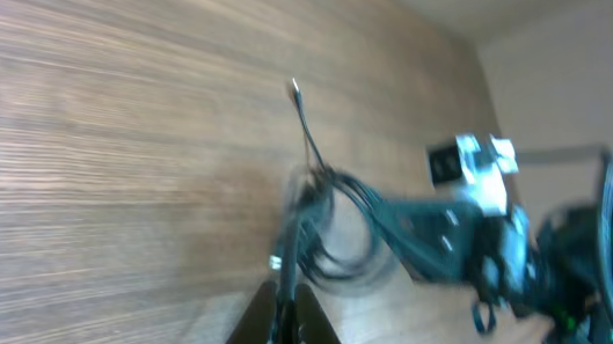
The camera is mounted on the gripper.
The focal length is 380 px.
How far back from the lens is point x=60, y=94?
roughly 10 in
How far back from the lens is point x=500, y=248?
roughly 11 in
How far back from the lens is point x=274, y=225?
roughly 15 in
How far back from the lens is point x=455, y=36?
roughly 35 in
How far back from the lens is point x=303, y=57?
roughly 19 in
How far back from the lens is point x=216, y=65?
roughly 15 in
